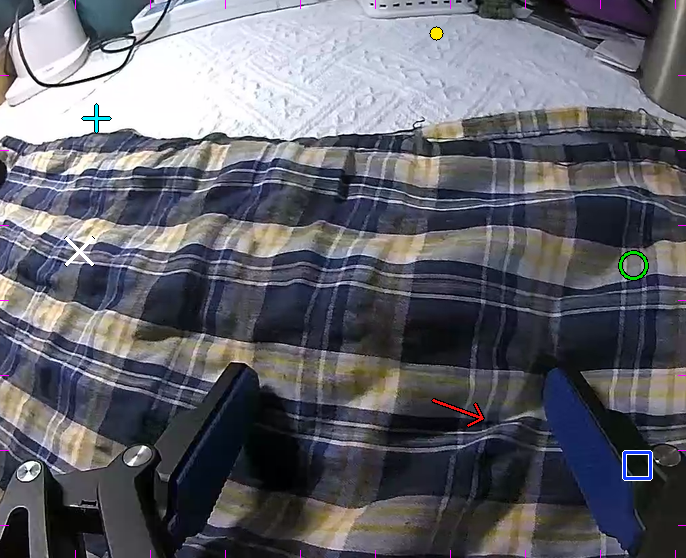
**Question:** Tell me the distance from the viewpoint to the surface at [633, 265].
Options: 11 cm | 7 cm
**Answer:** 11 cm

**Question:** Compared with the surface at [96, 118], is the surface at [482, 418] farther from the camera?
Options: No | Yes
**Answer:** No

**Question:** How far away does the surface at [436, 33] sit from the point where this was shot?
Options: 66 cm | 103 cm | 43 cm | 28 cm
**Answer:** 28 cm

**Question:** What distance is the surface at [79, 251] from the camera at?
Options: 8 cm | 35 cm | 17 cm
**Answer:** 17 cm

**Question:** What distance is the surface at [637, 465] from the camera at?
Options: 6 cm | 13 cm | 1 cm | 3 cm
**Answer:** 6 cm

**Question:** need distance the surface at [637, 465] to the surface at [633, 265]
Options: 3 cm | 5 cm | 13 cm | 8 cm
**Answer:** 8 cm

